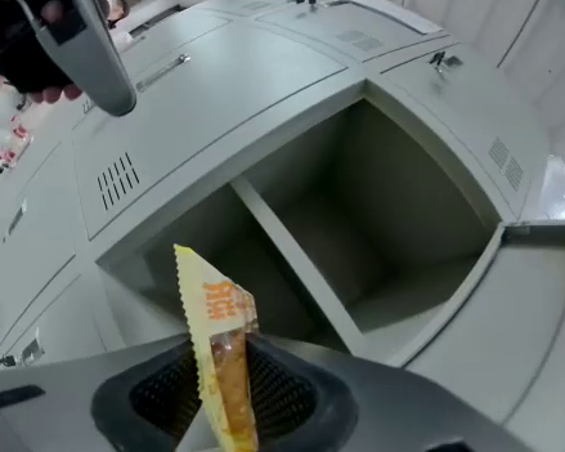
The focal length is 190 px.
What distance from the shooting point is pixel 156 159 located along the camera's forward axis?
7.51 inches

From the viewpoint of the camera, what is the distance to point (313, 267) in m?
0.212

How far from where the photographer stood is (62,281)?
0.471 ft

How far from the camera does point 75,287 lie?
143 millimetres

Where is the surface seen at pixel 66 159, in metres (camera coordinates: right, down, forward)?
(-0.373, -0.129, 0.202)

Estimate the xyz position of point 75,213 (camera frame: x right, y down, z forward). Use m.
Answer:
(-0.279, -0.021, 0.171)

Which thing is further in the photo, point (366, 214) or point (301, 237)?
point (301, 237)

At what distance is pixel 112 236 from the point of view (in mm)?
163

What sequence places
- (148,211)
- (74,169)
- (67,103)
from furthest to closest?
(67,103)
(74,169)
(148,211)

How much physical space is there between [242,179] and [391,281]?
44.1cm

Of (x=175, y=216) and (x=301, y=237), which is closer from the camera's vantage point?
(x=175, y=216)

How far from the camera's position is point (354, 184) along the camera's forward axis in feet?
1.457

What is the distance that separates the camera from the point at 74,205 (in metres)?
0.175

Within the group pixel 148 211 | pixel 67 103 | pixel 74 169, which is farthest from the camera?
pixel 67 103

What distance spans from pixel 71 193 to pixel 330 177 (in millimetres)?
564

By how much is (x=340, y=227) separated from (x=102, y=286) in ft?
1.872

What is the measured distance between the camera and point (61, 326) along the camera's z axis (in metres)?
0.126

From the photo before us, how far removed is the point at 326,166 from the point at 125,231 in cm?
45.1

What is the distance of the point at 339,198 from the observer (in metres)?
0.560

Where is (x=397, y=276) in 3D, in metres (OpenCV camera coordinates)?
(0.293, 0.122, 0.474)

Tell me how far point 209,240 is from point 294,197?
0.263m

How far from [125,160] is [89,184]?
0.232 feet

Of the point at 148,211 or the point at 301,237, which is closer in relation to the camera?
the point at 148,211
